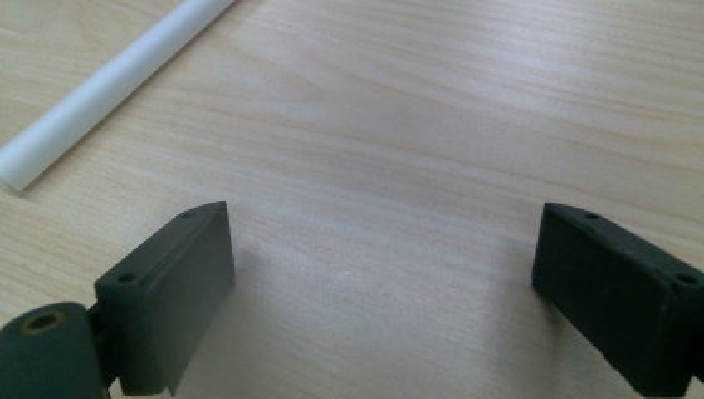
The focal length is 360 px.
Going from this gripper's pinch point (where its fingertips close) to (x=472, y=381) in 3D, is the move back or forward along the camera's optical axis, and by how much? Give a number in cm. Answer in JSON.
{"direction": "back", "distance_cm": 2.6}

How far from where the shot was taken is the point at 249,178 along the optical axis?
0.373ft

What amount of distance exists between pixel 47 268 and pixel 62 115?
1.94 inches

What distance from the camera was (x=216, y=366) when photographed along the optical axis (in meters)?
0.089

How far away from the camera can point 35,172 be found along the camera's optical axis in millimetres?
113

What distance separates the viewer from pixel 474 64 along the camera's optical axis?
135 mm

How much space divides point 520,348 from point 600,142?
75 mm

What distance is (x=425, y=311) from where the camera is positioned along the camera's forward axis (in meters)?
0.094

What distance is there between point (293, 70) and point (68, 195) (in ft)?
0.278

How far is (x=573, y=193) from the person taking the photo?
0.360 feet

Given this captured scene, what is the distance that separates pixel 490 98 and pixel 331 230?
7.4 cm

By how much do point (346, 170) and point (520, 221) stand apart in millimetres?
54

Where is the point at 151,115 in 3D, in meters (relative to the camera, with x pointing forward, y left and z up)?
(0.126, 0.070, 0.030)

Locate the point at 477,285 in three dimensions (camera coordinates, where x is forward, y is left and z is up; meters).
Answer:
(0.097, -0.034, -0.023)

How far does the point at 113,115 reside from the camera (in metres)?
0.127

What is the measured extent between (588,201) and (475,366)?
2.41 inches

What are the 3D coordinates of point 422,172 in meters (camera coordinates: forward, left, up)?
(0.114, -0.023, 0.009)

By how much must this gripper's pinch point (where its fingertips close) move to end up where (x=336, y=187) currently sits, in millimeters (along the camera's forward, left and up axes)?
(-1, 13, 12)

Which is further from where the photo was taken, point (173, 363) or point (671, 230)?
point (671, 230)

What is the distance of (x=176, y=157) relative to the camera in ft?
0.386

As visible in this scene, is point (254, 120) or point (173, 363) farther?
point (254, 120)

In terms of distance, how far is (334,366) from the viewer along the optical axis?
0.291ft

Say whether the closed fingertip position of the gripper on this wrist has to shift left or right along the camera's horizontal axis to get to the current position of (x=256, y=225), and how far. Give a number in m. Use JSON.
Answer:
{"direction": "left", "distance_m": 0.037}

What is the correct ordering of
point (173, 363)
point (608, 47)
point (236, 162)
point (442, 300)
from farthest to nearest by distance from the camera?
point (608, 47), point (236, 162), point (442, 300), point (173, 363)

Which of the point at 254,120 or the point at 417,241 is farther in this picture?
the point at 254,120

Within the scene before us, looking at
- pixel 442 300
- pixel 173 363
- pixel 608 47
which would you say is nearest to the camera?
pixel 173 363

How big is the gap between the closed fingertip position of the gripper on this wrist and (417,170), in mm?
22
